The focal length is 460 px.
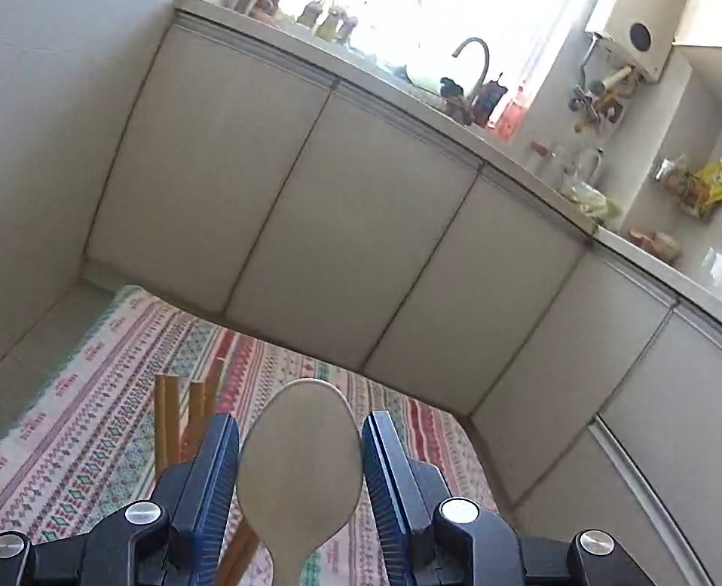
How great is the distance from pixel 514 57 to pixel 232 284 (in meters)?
1.39

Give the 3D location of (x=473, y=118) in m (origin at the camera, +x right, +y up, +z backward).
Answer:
(0.394, 0.589, -1.473)

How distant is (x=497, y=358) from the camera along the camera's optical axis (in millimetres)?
1320

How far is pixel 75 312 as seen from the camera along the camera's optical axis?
0.97m

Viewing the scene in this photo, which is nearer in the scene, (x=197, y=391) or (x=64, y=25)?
(x=197, y=391)

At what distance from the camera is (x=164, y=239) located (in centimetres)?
105.5

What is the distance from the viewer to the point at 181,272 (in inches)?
43.06

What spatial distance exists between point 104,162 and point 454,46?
1.04 m

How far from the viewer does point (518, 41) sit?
1.57 meters

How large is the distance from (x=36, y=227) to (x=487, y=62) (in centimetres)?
135.4

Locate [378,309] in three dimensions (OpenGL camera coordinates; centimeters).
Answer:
(4.6, -4.2, -120.2)

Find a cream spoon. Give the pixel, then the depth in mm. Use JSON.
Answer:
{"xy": [301, 493], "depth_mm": 117}

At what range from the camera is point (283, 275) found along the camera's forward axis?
1.13m

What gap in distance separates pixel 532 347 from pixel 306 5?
1.32m

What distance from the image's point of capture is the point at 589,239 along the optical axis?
3.926ft

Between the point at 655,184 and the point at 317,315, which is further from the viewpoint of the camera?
the point at 655,184

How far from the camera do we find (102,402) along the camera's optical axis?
406 mm
